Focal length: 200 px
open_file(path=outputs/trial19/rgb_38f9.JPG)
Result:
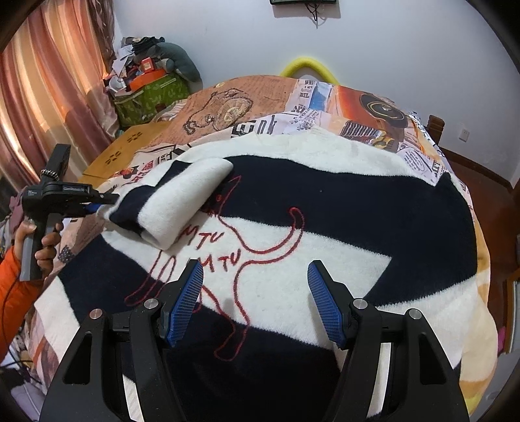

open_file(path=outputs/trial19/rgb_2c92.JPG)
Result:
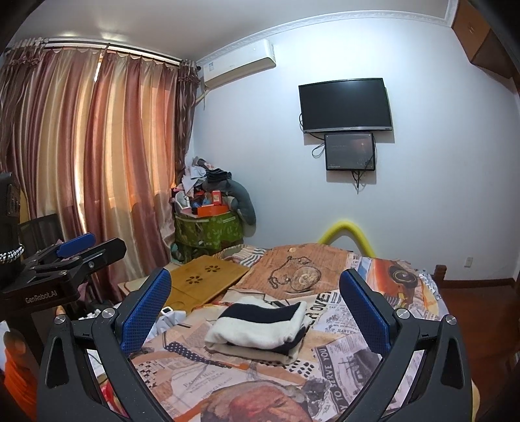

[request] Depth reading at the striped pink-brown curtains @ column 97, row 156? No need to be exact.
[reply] around 126 cm
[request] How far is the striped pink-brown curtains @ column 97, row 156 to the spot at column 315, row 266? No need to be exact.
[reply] around 179 cm
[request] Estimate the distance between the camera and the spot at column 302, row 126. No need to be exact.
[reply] around 150 cm
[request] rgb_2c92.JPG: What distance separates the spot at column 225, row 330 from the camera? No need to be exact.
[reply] around 41 cm
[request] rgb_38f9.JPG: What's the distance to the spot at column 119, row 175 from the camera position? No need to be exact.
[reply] around 42 cm
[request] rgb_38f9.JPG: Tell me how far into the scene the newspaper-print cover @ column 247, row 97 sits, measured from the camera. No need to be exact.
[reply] around 53 cm
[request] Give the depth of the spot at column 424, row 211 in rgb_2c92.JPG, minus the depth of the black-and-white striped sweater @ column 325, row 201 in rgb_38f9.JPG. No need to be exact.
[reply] 95 cm
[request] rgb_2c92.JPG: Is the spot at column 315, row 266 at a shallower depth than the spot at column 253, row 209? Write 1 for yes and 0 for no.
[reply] 1
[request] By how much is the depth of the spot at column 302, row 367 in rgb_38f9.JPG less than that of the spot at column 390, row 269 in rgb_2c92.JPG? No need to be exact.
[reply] 59 cm
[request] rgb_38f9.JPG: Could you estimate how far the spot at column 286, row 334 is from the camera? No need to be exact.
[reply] around 14 cm
